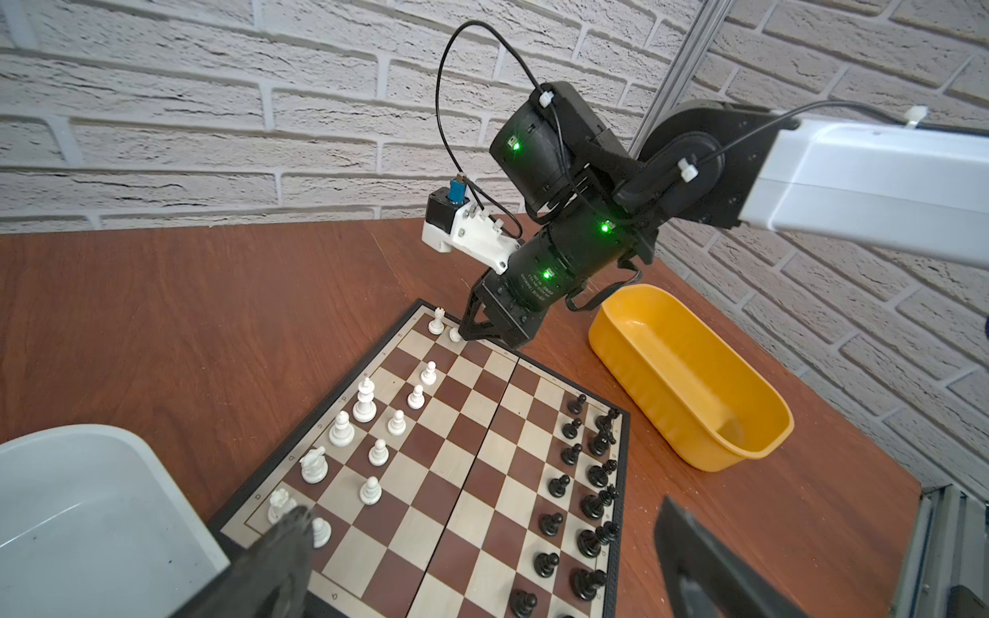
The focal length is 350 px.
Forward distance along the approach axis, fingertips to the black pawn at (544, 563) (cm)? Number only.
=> 10.1
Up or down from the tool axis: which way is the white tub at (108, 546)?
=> down
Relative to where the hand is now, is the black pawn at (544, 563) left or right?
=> right
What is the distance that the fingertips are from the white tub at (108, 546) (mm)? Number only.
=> 288
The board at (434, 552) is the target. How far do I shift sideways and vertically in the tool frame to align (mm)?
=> left by 37, then down by 176
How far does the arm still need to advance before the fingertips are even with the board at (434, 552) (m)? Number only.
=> 0.101
